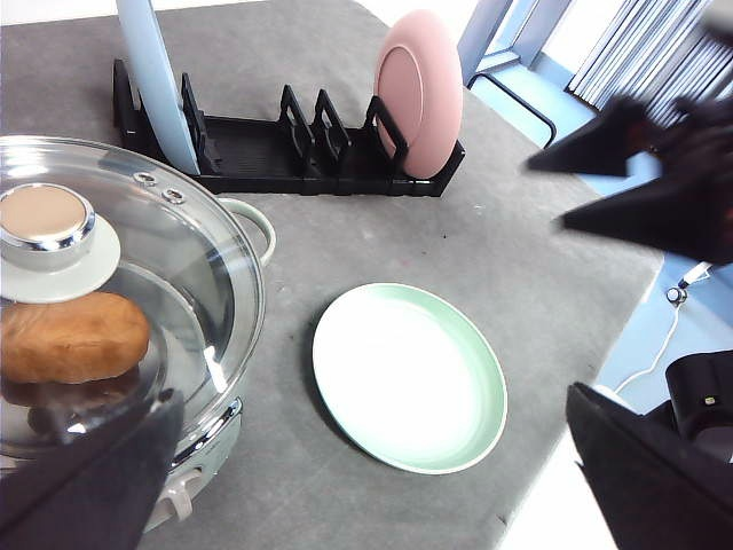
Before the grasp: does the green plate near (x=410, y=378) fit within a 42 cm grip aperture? yes
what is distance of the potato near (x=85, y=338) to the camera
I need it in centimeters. 32.8 cm
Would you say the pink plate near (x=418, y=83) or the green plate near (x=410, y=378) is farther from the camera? the pink plate
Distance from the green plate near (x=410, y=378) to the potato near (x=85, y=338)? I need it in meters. 0.299 m
